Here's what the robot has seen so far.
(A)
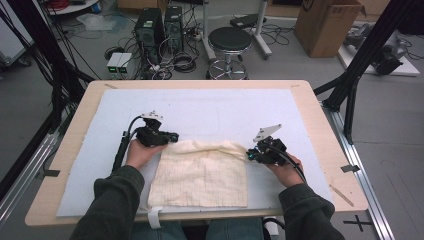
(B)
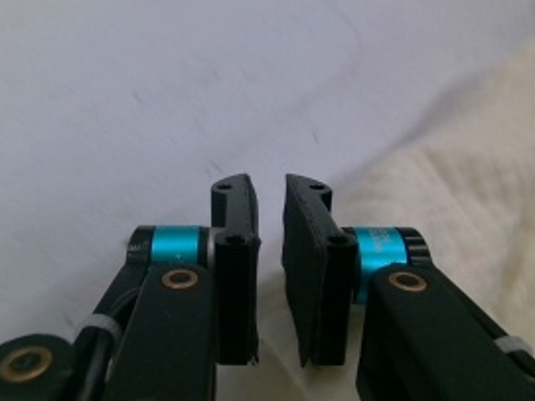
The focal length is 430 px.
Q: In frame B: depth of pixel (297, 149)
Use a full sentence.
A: The range from the camera to pixel (297, 149) is 163 mm.
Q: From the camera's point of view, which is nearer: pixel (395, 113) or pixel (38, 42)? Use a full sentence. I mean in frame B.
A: Depth-wise, of pixel (395, 113) and pixel (38, 42), the nearer is pixel (38, 42).
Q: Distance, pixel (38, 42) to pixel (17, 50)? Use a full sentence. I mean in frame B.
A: The estimated distance from pixel (17, 50) to pixel (38, 42) is 8 mm.
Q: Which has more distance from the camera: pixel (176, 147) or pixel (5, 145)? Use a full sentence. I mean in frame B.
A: Between pixel (176, 147) and pixel (5, 145), the one that lies farther from the camera is pixel (176, 147).
